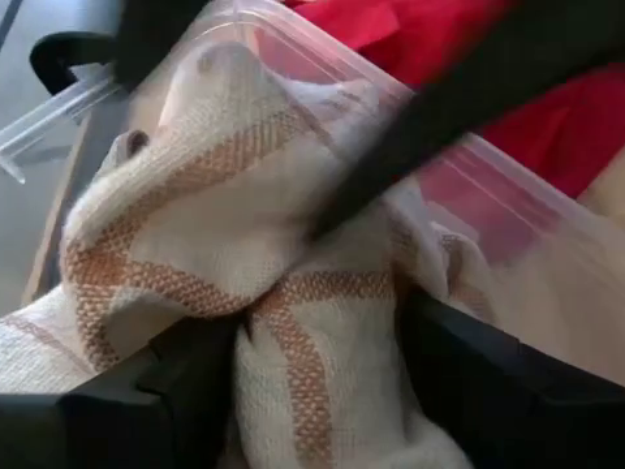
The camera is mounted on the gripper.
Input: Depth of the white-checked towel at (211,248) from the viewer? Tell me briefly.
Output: Looks like 3.4in.
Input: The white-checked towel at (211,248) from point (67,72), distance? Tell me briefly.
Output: Estimated: 20.8in.
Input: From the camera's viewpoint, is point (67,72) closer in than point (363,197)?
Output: Nope
